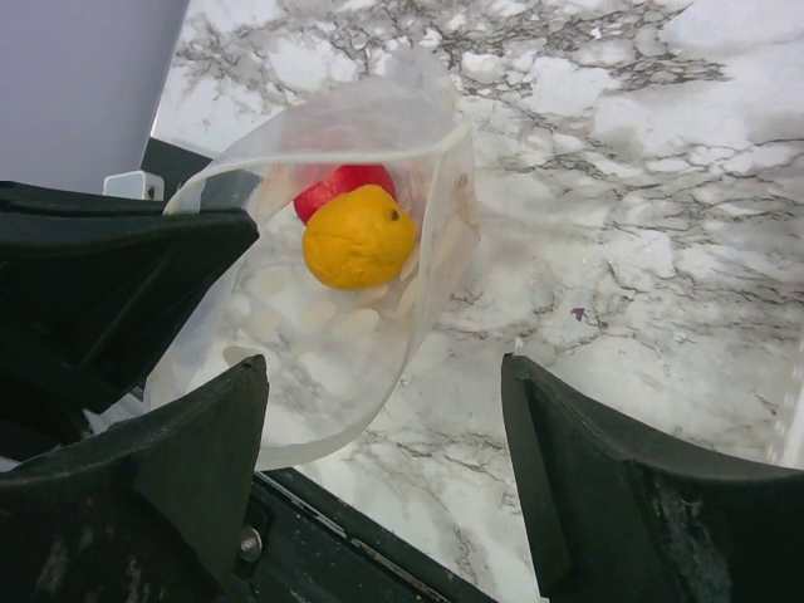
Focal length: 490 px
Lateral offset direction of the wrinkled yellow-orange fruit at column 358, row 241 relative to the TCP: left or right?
left
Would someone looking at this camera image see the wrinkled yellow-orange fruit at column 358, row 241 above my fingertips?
yes
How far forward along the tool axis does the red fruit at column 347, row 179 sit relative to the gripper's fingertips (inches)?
approx. 8.1 inches
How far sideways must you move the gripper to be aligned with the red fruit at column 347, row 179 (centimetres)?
left: 3.4 centimetres
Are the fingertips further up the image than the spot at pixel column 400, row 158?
no
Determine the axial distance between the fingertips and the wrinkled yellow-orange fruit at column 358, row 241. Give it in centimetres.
approx. 14.1 centimetres
